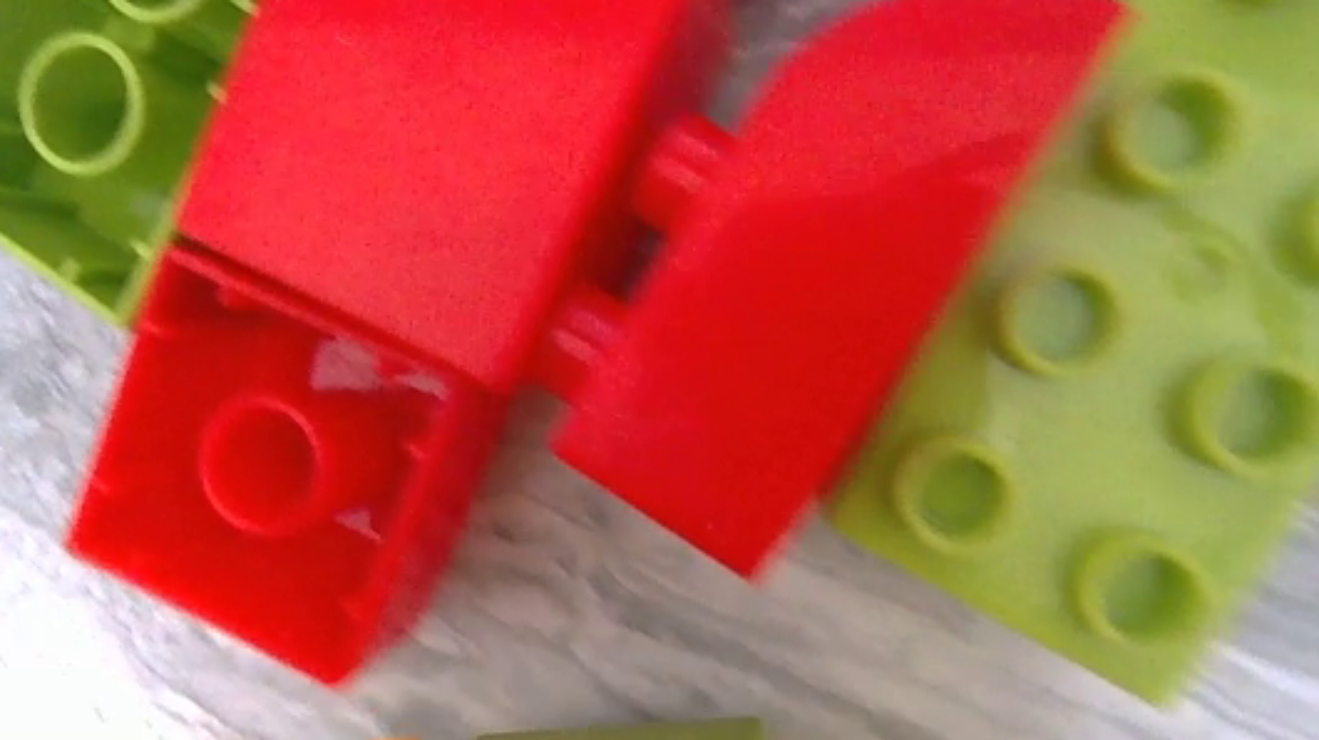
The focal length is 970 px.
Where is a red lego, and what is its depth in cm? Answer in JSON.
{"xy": [828, 229], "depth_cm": 6.9}
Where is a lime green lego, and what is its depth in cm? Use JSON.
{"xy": [1148, 368], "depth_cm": 7.7}
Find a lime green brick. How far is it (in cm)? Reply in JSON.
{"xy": [68, 88], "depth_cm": 9.3}
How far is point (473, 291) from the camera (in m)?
0.075
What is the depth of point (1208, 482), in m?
0.077
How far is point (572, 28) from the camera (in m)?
0.072
